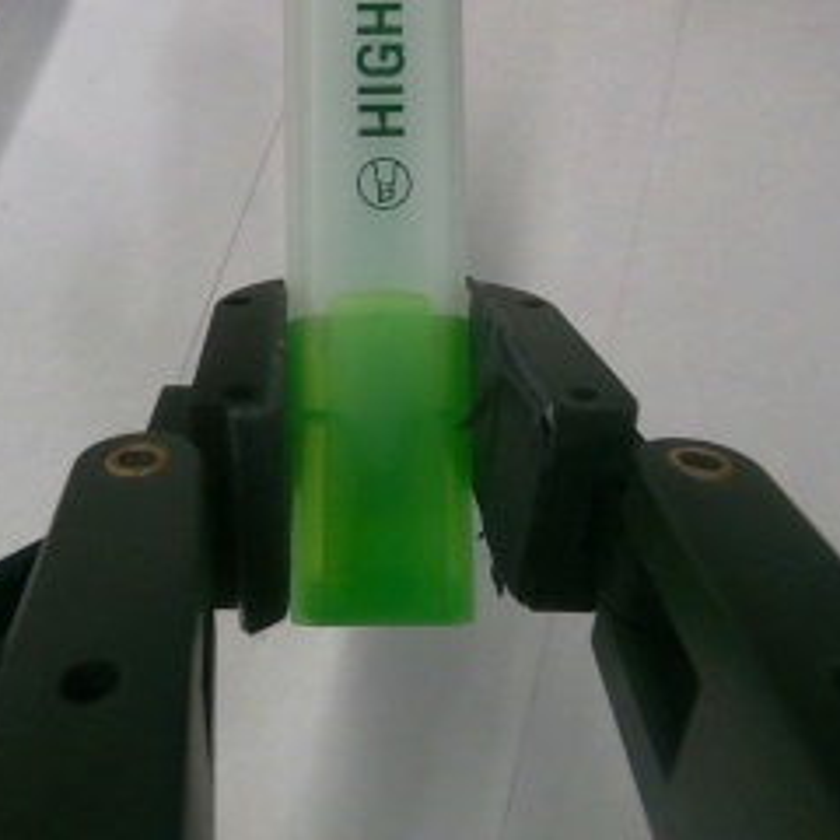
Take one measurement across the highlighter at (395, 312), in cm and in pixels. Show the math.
Real size ~ 2.2 cm
Edge pixels: (289, 314), (467, 312)
Size in the image = sqrt((467 - 289)**2 + (314 - 312)**2) = 178 px
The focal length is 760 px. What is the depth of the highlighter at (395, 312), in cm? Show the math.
Distance from the camera = focal length * real size / size in the image = 760 * 2.2 / 178 = 9.4 cm
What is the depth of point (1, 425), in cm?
17.7
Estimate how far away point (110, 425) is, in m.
0.175
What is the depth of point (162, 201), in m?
0.191
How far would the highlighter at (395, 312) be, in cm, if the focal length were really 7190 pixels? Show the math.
Distance from the camera = focal length * real size / size in the image = 7190 * 2.2 / 178 = 88.9 cm
